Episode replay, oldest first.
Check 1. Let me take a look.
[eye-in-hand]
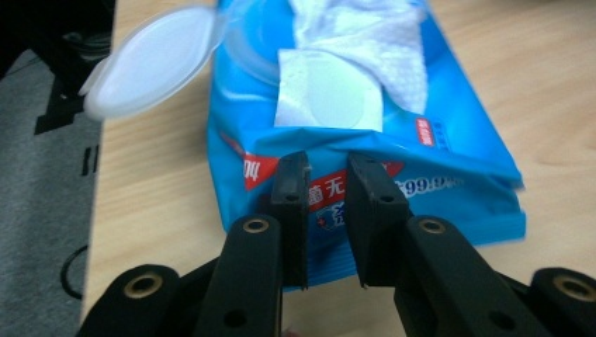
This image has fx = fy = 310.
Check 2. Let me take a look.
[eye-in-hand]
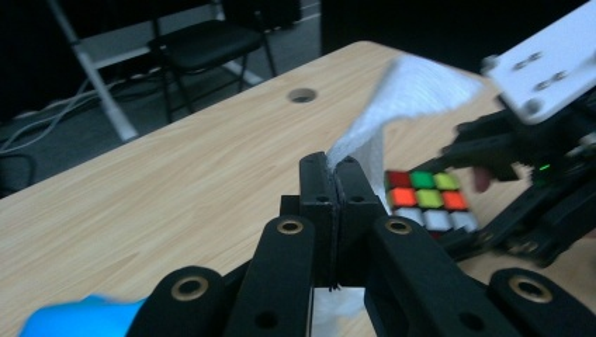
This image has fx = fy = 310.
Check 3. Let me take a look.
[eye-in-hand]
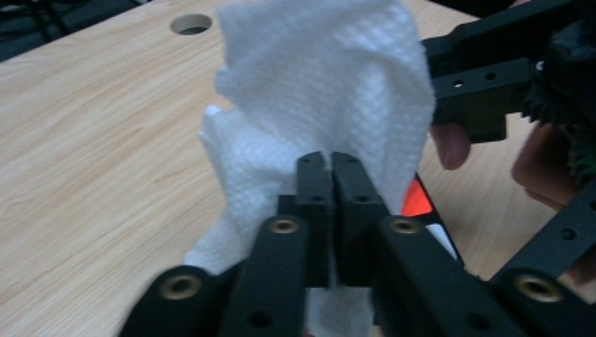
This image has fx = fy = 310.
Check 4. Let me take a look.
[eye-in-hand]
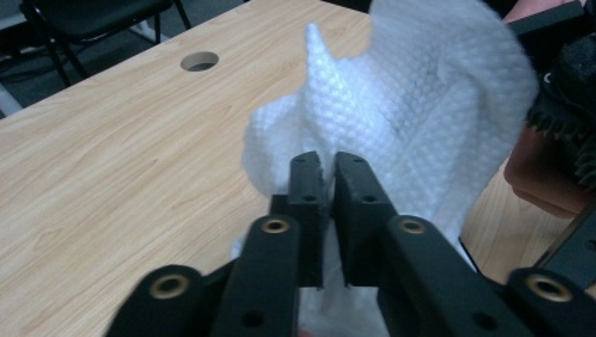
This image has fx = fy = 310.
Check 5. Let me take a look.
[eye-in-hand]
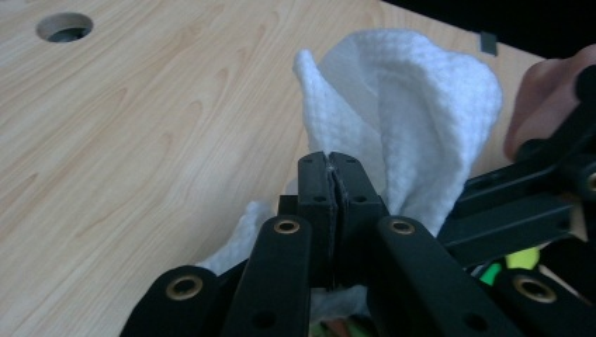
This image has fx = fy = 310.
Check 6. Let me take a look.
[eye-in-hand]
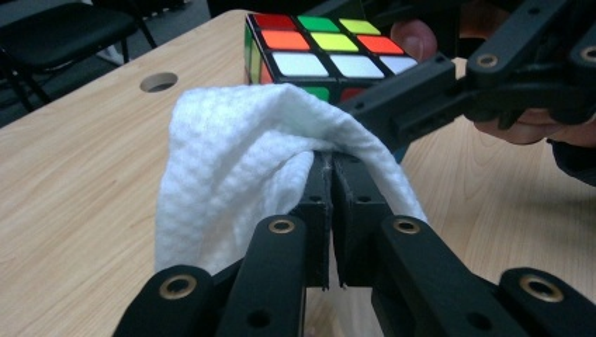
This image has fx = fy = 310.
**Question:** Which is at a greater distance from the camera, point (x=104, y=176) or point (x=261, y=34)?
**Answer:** point (x=104, y=176)

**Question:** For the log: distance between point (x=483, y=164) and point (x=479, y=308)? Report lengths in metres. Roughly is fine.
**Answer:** approximately 0.28 metres

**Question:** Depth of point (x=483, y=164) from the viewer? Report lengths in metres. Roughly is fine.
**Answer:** approximately 0.28 metres

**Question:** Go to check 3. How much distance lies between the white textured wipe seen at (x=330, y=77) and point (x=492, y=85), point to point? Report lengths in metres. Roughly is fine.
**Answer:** approximately 0.05 metres

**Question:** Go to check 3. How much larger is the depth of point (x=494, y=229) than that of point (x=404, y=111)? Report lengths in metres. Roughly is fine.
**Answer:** approximately 0.11 metres

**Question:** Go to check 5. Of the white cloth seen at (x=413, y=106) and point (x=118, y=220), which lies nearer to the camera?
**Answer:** the white cloth seen at (x=413, y=106)

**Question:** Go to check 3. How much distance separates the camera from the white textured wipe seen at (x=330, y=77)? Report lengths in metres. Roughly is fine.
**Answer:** approximately 0.10 metres

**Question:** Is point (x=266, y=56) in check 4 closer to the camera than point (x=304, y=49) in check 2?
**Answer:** yes

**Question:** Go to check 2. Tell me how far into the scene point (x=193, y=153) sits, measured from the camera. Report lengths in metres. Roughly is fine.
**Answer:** approximately 0.41 metres

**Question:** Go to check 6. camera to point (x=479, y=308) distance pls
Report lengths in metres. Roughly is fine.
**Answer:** approximately 0.05 metres

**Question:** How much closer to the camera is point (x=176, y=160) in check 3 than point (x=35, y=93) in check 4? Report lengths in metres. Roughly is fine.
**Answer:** 1.20 metres

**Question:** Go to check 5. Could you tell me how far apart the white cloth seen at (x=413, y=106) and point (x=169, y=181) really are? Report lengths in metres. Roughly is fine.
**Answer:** approximately 0.19 metres

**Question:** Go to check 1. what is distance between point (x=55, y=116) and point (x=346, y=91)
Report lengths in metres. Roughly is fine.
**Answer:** approximately 1.44 metres

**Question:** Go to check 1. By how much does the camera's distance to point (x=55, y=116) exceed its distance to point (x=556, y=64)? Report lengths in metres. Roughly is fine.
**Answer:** approximately 0.99 metres

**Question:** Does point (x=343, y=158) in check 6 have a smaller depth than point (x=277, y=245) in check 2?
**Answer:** no

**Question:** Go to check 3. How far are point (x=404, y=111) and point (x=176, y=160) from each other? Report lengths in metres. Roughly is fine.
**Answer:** approximately 0.20 metres

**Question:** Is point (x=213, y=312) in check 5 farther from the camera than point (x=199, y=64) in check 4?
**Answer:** no

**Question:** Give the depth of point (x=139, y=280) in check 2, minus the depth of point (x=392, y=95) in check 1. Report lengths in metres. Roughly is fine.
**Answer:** 0.14 metres

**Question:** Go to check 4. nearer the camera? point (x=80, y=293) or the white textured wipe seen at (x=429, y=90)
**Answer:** the white textured wipe seen at (x=429, y=90)

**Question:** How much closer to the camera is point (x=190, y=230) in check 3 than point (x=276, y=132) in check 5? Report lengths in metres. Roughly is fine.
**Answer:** 0.06 metres

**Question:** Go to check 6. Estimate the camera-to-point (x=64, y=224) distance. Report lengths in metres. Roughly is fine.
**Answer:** approximately 0.26 metres

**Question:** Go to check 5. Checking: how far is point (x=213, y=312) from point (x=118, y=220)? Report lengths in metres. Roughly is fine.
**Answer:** approximately 0.19 metres

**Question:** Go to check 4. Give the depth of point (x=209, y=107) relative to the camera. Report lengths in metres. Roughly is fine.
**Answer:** approximately 0.34 metres

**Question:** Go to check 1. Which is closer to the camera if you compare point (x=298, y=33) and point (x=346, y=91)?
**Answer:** point (x=346, y=91)

